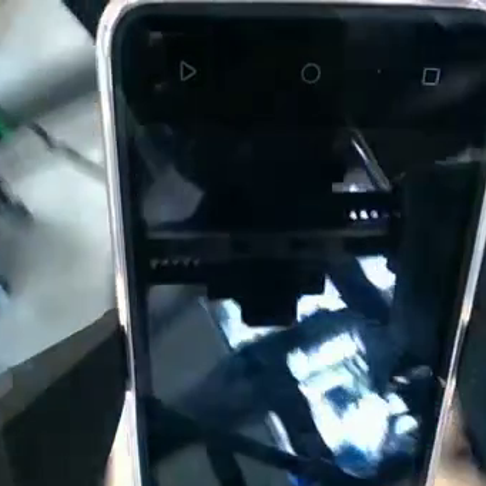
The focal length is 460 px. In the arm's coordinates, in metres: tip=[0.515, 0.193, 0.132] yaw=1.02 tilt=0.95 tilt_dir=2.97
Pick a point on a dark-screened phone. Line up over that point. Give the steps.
Dark-screened phone: at (309, 287)
Spot straight below the gripper: (294, 336)
Gap right in the picture ≈ 0.010 m
Gap up in the picture ≈ 0.004 m
Picture right, in the arm's axes = (cos(yaw), sin(yaw)) = (cos(1.02), sin(1.02)) = (0.523, 0.852)
Picture up, in the arm's axes = (-sin(yaw), cos(yaw)) = (-0.852, 0.523)
Move = gap right × picture right + gap up × picture up = 0.010 × (0.523, 0.852) + 0.004 × (-0.852, 0.523) = (0.002, 0.011) m
Goal = tip + move = (0.515, 0.193) + (0.002, 0.011) = (0.517, 0.204) m
Distance to move = √(0.002² + 0.011²) = 0.011 m
Lined up already (within 0.02 m)? 0.011 < 0.02, so yes
